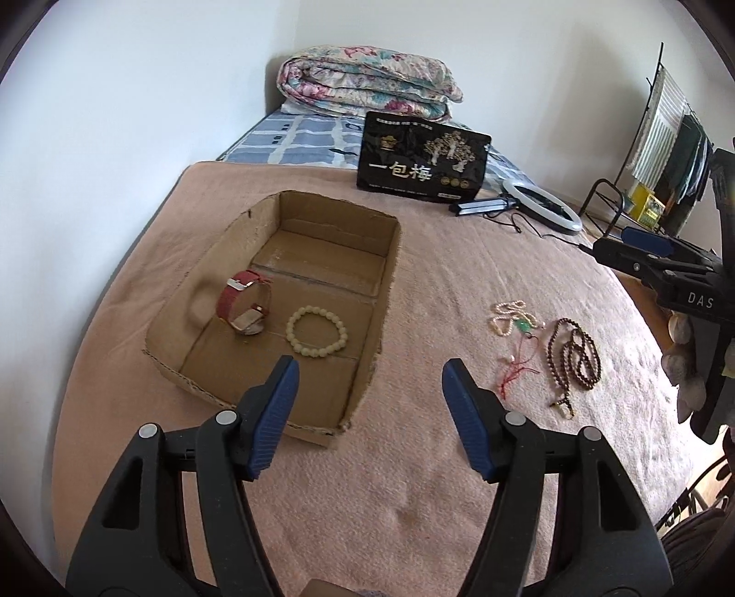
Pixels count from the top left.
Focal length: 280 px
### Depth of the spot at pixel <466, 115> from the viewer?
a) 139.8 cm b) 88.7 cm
a

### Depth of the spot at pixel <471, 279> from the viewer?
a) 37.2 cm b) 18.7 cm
a

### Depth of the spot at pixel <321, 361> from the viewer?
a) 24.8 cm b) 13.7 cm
a

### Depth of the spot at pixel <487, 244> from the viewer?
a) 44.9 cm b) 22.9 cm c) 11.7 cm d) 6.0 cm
a

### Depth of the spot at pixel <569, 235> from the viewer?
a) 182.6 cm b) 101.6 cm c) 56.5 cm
c

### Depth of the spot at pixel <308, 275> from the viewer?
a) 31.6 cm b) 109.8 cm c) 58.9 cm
a

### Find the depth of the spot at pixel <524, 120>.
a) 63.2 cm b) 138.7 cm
b

